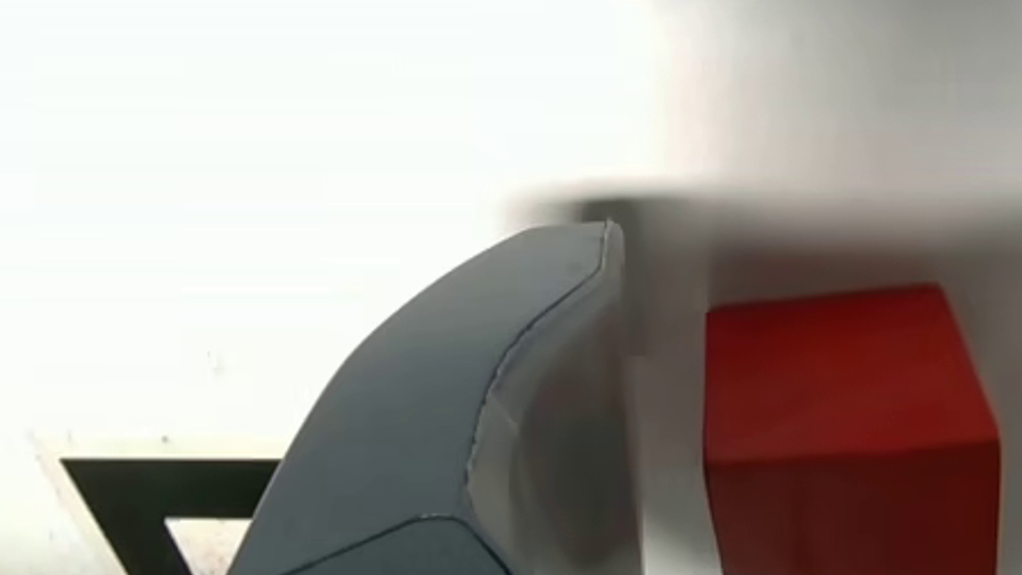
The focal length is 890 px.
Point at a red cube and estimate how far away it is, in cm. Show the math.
Location: (849, 420)
Opposite edges: (706, 443), (998, 443)
Size in the image = 998 - 706 = 292 px
True size ≈ 3.9 cm
Distance = focal length × true size / size in the image = 890 × 3.9 / 292 = 11.9 cm
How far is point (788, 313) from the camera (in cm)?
15.1
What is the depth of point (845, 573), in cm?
12.8
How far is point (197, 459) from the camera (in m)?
0.193
